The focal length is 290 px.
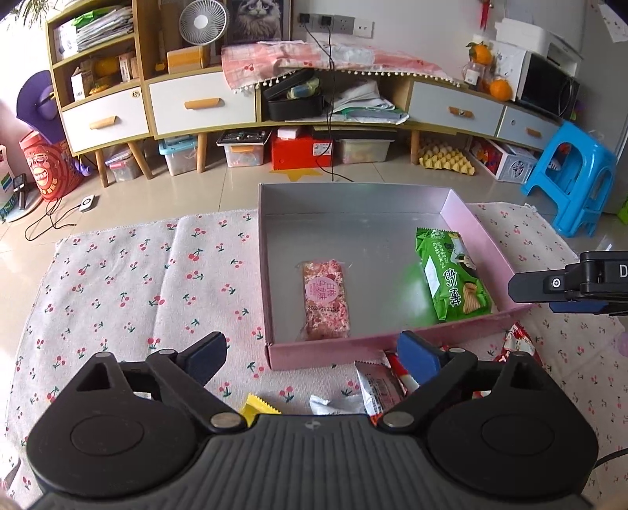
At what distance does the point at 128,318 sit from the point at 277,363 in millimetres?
154

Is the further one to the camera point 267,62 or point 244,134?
point 244,134

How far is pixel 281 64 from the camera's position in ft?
2.493

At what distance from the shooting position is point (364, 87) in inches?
35.64

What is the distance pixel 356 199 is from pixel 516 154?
1240 mm

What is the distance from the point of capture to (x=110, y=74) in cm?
72.8

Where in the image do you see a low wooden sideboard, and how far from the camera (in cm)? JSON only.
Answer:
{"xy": [204, 106], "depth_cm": 81.0}

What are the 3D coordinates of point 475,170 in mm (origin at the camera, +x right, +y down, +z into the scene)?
(784, -459, 1190)

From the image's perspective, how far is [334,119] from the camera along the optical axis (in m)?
0.913

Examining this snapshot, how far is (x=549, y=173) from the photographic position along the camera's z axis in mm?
1041

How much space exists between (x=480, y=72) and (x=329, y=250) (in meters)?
1.160

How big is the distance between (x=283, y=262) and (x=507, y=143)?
4.514 ft

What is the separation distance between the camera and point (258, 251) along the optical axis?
30.5 centimetres

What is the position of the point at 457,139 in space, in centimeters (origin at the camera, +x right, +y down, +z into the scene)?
(76.9, -67.2, 130.2)

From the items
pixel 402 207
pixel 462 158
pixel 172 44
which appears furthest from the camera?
pixel 462 158

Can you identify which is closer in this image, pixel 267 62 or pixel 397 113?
pixel 267 62

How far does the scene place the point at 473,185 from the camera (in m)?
1.094

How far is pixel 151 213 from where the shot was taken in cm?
86.7
